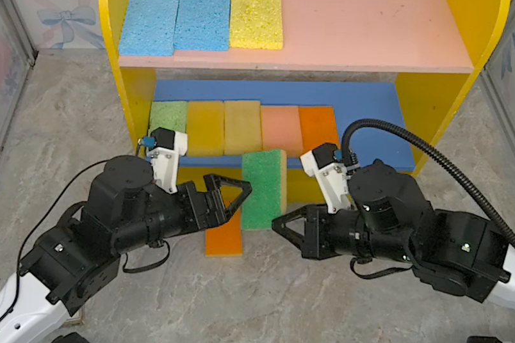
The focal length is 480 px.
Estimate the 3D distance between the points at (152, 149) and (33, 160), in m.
0.49
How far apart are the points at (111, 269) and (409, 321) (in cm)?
56.5
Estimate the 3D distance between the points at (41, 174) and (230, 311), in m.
0.48
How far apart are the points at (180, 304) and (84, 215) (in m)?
0.38
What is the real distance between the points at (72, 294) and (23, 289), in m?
0.05
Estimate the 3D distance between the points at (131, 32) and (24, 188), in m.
0.51
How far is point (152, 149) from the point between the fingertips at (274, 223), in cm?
20.7
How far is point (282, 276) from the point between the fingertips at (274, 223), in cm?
23.6
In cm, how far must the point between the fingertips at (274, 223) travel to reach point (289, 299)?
24.0
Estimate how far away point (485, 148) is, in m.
1.05
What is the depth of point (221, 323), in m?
0.82
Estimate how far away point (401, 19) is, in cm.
71.7
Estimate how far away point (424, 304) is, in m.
0.85
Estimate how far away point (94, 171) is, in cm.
101.0
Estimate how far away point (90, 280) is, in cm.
50.9
